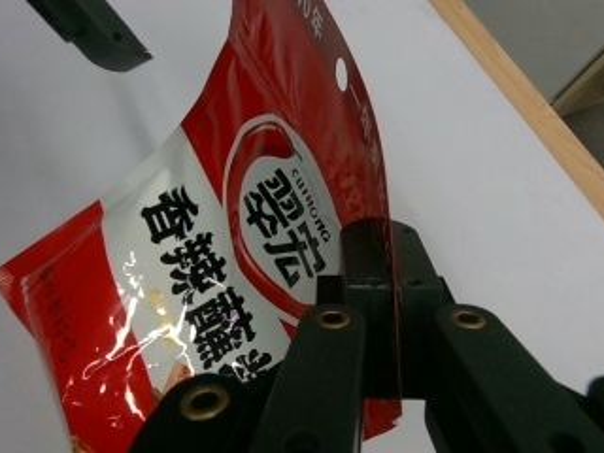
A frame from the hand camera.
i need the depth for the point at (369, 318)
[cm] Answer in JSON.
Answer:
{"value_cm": 8.0}
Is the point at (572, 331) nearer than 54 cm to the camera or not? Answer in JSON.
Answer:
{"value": true}
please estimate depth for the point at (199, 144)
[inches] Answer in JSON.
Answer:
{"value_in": 7.8}
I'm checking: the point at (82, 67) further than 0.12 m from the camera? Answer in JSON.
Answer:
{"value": true}
